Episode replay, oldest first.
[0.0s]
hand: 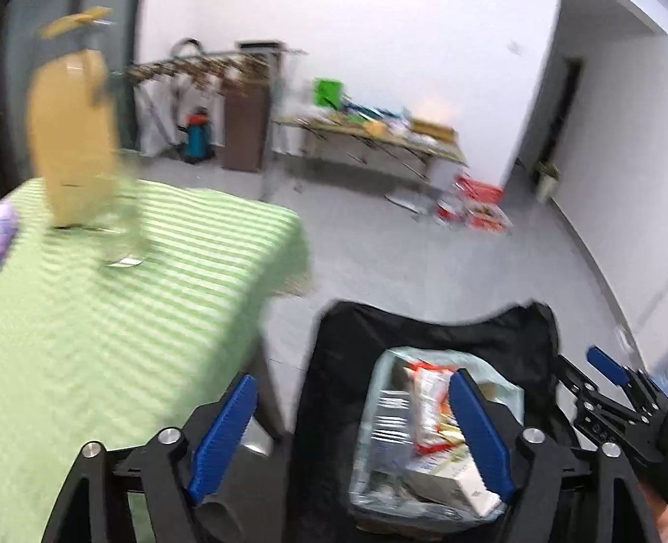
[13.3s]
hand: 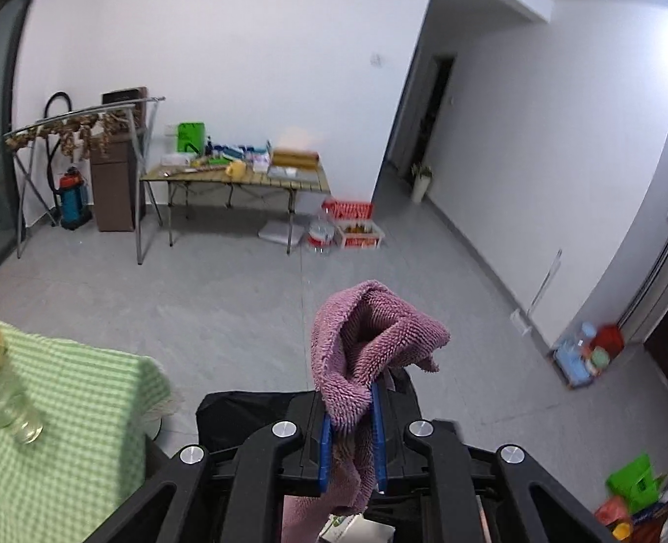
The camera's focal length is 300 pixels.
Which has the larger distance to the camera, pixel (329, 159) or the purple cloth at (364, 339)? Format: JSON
{"value": "pixel (329, 159)"}
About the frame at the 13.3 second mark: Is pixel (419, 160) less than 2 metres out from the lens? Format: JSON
{"value": false}
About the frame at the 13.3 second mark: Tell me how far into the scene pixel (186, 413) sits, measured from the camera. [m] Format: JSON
{"value_m": 0.95}
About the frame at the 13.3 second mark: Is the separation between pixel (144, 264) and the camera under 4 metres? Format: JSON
{"value": true}
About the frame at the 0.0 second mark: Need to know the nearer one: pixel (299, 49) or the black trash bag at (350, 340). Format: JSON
{"value": "black trash bag at (350, 340)"}
